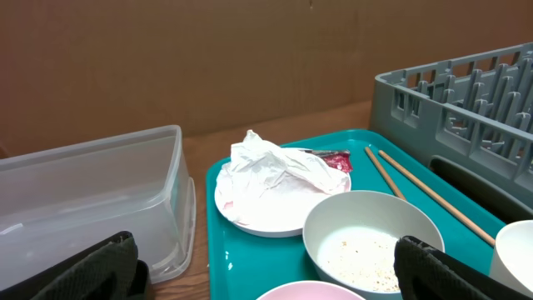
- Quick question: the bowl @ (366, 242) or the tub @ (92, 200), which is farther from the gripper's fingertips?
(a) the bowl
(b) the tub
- b
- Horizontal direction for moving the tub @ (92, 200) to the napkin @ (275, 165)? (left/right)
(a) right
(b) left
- a
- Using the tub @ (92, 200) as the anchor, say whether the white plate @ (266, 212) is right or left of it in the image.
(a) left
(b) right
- b
